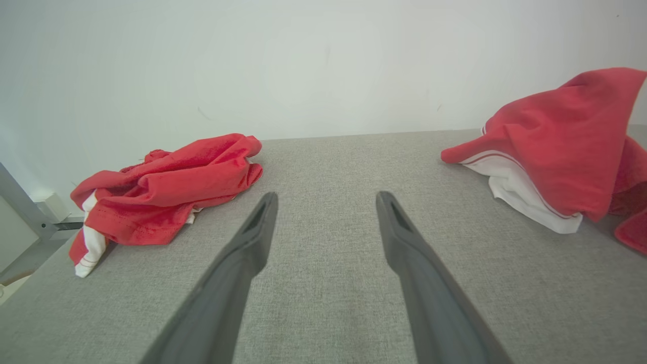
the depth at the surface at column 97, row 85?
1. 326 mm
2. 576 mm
2
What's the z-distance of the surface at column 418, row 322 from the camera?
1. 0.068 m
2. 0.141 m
1
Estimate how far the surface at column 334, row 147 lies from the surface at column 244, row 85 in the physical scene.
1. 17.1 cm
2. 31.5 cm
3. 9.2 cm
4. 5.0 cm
2
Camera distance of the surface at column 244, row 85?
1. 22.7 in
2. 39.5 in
1
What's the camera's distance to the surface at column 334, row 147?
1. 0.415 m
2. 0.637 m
1
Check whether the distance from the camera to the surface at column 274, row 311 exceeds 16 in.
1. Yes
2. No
2
